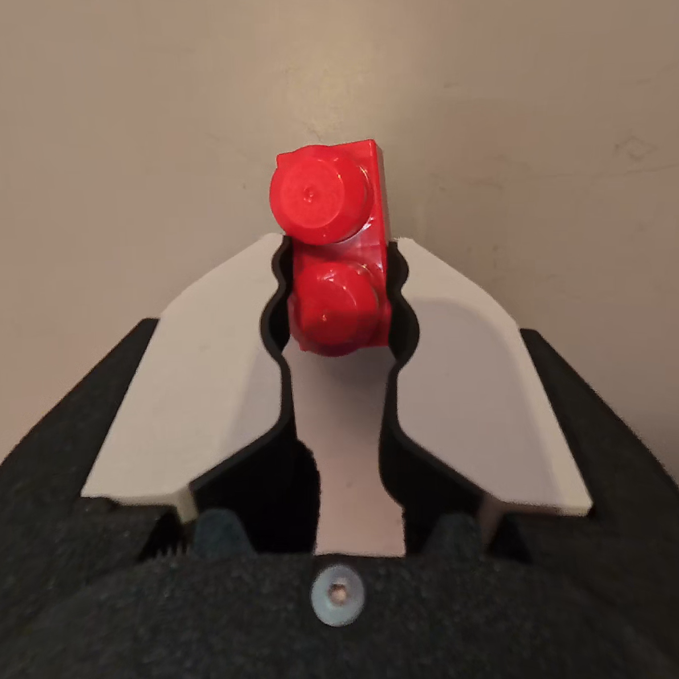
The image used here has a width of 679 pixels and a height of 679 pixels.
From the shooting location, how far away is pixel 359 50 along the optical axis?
17.9 centimetres

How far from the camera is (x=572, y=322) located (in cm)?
20.6

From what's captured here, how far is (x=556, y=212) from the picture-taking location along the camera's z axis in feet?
0.635

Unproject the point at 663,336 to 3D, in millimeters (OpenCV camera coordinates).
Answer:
(145, -4, 206)

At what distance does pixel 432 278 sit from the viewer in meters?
0.107

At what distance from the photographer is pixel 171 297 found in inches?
8.21

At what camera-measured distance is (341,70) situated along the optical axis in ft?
0.596

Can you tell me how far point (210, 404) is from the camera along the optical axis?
7.8cm

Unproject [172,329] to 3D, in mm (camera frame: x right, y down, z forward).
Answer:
(-33, -3, 92)

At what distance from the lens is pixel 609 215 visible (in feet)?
0.634

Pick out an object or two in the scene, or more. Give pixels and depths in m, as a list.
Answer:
- red two-stud block [332,205]: 0.117 m

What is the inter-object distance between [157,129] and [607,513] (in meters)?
0.206
